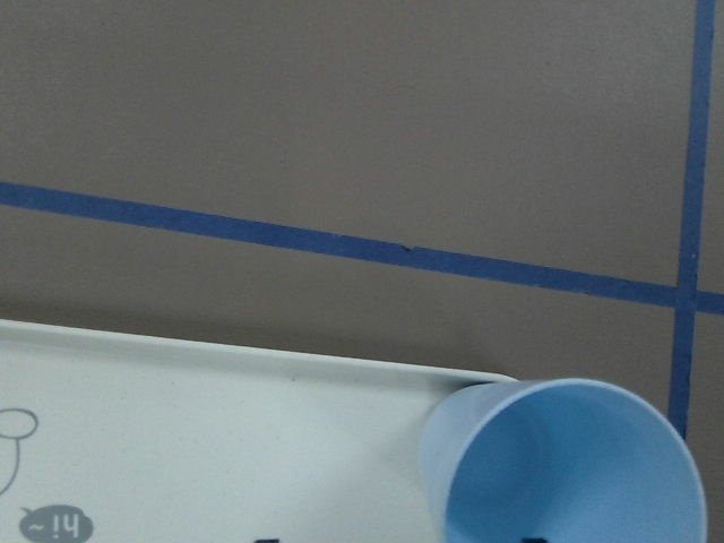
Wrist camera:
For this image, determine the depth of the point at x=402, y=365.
222 mm
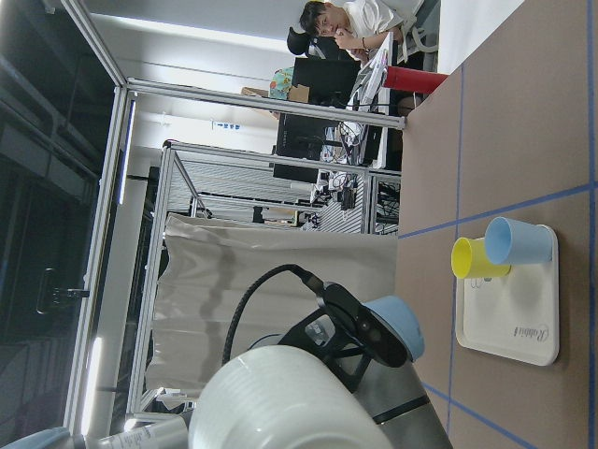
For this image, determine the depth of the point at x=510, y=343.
757 mm
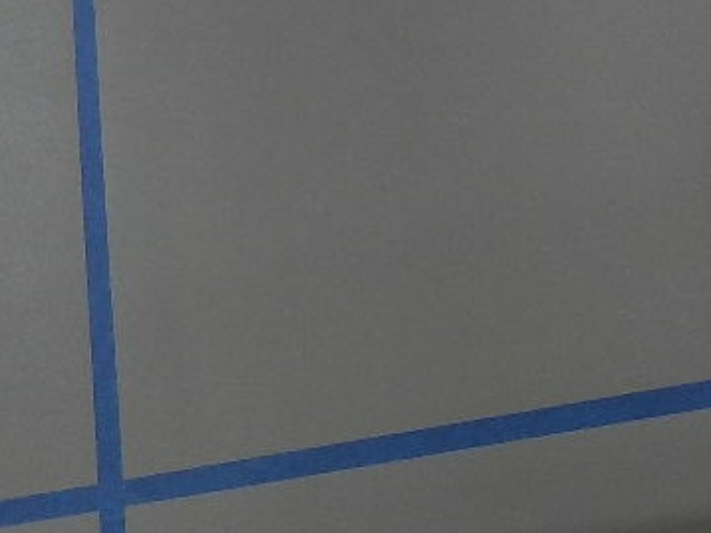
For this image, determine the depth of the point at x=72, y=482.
367 mm
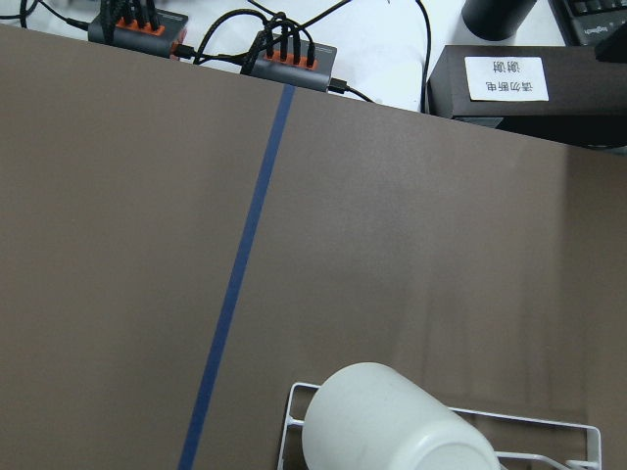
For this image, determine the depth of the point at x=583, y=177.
393 mm
